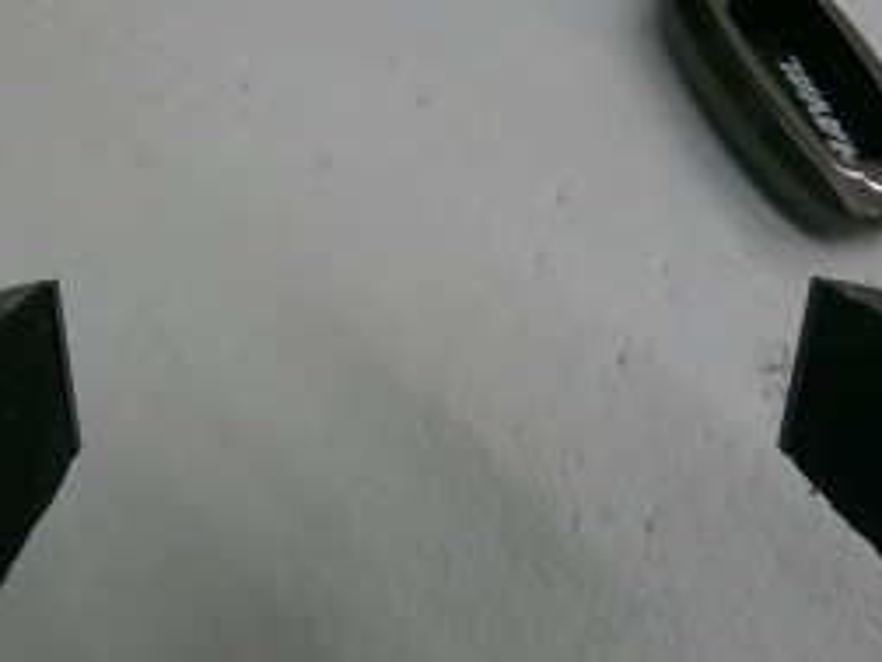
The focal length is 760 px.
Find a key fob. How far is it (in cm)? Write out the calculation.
Position in the image: (785, 75)
Opposite edges: (726, 132), (863, 41)
Size in the image = sqrt((863 - 726)^2 + (132 - 41)^2) = 164 px
Actual size: about 3.9 cm
Depth = focal length * actual size / size in the image = 760 * 3.9 / 164 = 18.1 cm
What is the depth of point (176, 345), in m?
0.154
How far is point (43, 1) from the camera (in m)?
0.207
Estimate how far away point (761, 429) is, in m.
0.148
